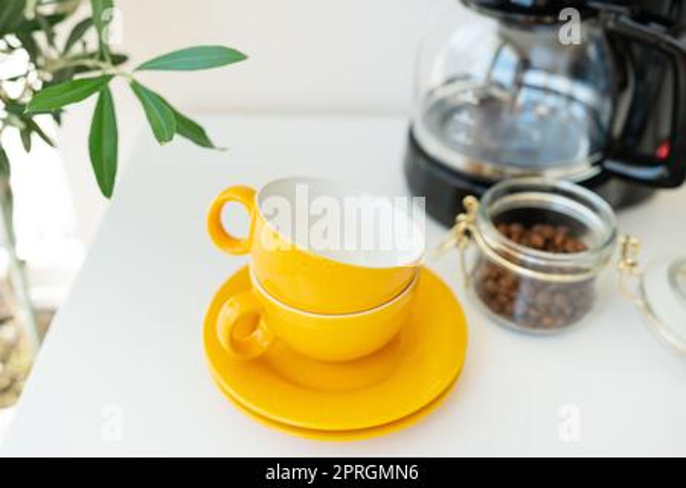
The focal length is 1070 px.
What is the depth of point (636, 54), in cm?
69.7
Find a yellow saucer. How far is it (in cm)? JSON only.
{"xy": [351, 380], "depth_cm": 59.5}
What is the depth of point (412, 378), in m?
0.587
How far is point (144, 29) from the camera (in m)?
0.806
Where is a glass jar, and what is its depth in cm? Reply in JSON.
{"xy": [537, 252], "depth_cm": 61.8}
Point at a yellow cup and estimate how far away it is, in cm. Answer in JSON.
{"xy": [322, 244], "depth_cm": 61.3}
